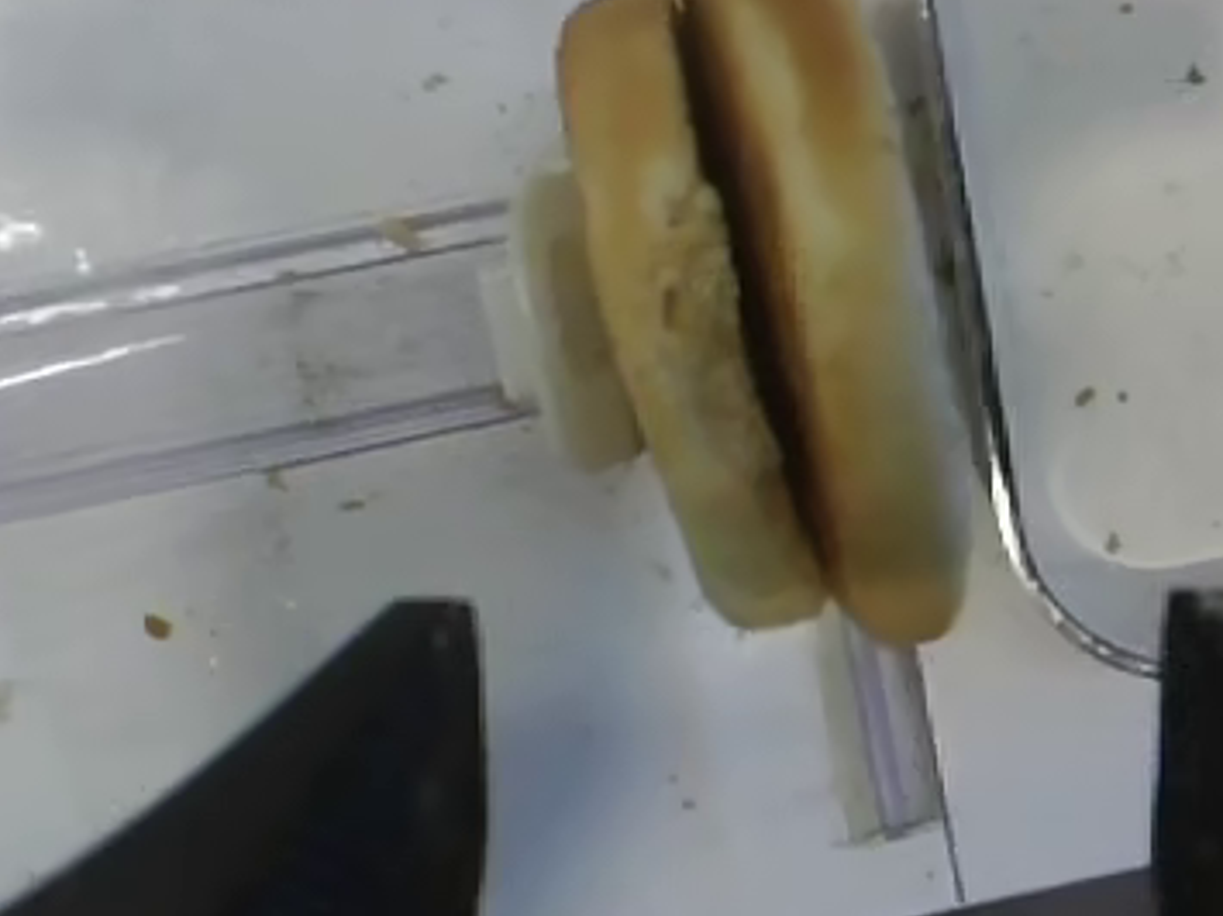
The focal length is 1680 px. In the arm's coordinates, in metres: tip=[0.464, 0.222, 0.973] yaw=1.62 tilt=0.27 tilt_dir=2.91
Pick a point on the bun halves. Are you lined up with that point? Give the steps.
Bun halves: at (763, 270)
Spot straight below the gripper: (765, 510)
Error right in the image ≈ -0.001 m
Error up in the image ≈ 0.027 m
Image right, in the arm's axes = (cos(yaw), sin(yaw)) = (cos(1.62), sin(1.62)) = (-0.049, 0.999)
Image up, in the arm's axes = (-sin(yaw), cos(yaw)) = (-0.999, -0.049)
Move = error right × image right + error up × image up = -0.001 × (-0.049, 0.999) + 0.027 × (-0.999, -0.049) = (-0.027, -0.002) m
New position = tip + move = (0.464, 0.222) + (-0.027, -0.002) = (0.437, 0.220) m
Length of the move = √((-0.027)² + (-0.002)²) = 0.027 m
Lined up (within 0.02 m)? 0.027 ≥ 0.02, so no
